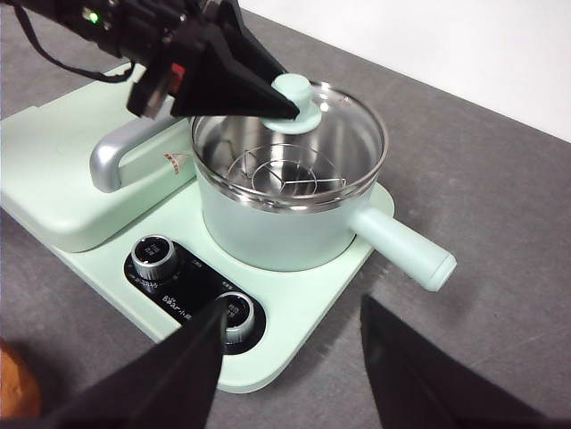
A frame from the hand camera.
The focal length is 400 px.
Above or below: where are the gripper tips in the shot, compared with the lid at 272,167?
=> below
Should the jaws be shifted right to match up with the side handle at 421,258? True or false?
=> true
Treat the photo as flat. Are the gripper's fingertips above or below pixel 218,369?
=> above
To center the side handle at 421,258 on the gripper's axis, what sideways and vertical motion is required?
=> right 92 mm and down 63 mm
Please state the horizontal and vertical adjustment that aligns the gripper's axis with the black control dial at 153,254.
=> left 110 mm and down 74 mm
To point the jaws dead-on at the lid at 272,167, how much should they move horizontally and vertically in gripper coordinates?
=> left 19 mm and down 23 mm
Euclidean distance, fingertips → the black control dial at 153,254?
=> 225 mm
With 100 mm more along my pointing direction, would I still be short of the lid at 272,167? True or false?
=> true
